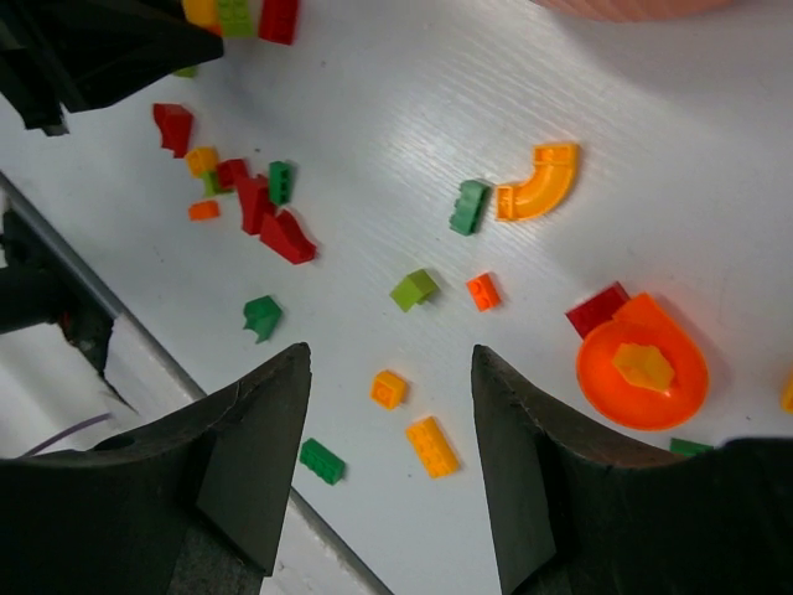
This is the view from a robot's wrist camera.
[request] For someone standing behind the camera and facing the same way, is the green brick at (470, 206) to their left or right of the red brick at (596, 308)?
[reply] left
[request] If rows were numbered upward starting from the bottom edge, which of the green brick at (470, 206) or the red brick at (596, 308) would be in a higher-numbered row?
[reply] the green brick
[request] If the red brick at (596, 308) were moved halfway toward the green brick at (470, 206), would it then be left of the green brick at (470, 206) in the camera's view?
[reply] no
